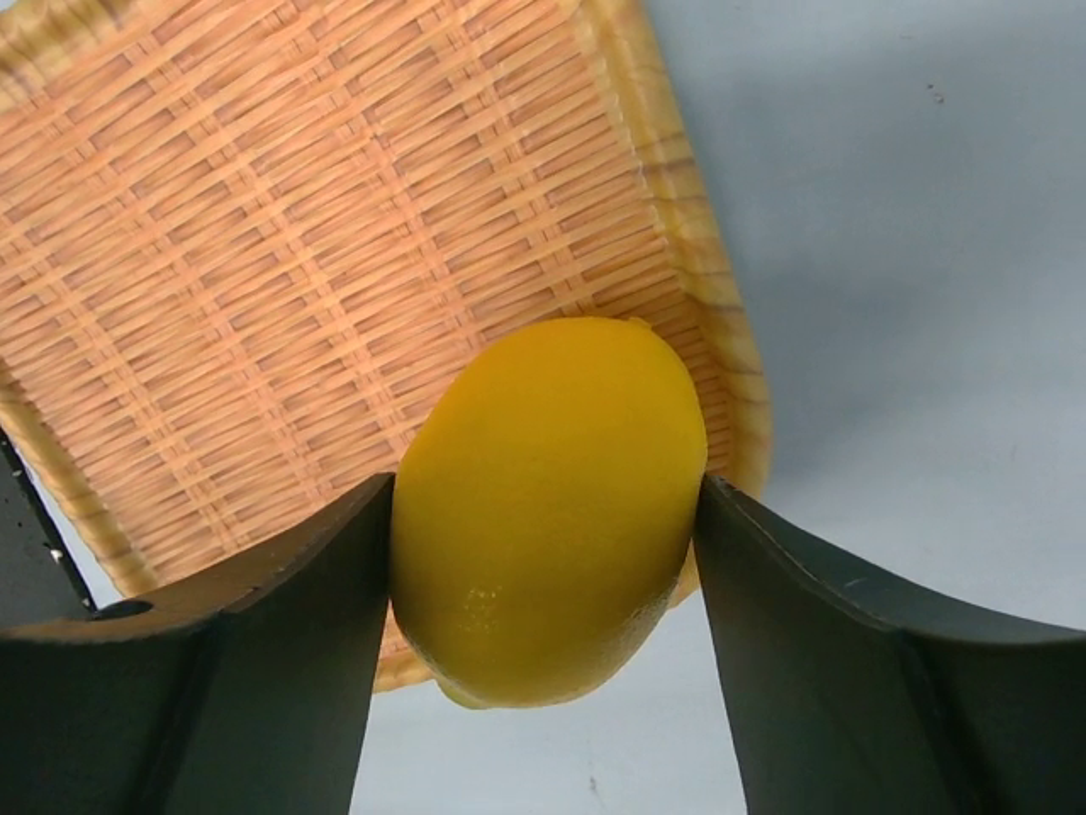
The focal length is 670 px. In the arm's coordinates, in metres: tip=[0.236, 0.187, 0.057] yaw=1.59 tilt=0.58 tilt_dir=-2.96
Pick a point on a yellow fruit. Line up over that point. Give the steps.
Yellow fruit: pixel (548, 483)
Where the gripper would land: (541, 476)
Offset right in the picture ≈ 0.004 m
Offset up in the picture ≈ 0.011 m
Picture right, in the arm's axes = (cos(yaw), sin(yaw)) = (cos(1.59), sin(1.59)) = (-0.019, 1.000)
Picture up, in the arm's axes = (-sin(yaw), cos(yaw)) = (-1.000, -0.019)
Move = offset right * picture right + offset up * picture up = 0.004 * (-0.019, 1.000) + 0.011 * (-1.000, -0.019) = (-0.011, 0.004) m
Target = tip + move = (0.236, 0.187) + (-0.011, 0.004) = (0.225, 0.191) m
Distance to move = sqrt((-0.011)^2 + 0.004^2) = 0.012 m
Lined up to begin with (within 0.02 m)? 0.012 < 0.02, so yes
